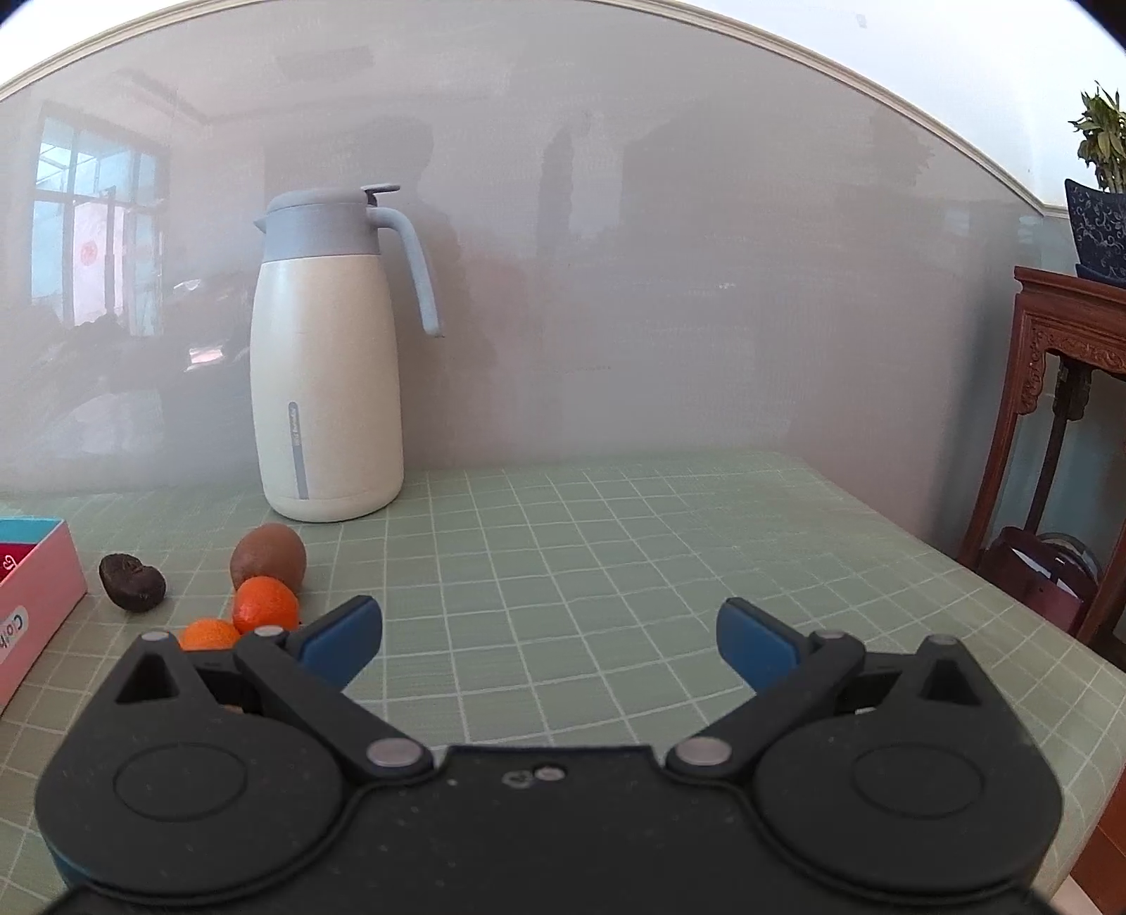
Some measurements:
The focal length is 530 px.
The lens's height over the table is 0.188 m.
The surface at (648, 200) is 0.274 m above the table.
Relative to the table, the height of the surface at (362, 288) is 0.178 m.
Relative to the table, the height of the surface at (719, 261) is 0.216 m.
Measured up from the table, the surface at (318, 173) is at 0.293 m.
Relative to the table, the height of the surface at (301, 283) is 0.186 m.
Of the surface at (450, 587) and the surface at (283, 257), the surface at (283, 257) is higher.
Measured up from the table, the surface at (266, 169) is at 0.305 m.
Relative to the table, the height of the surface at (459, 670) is 0.000 m.
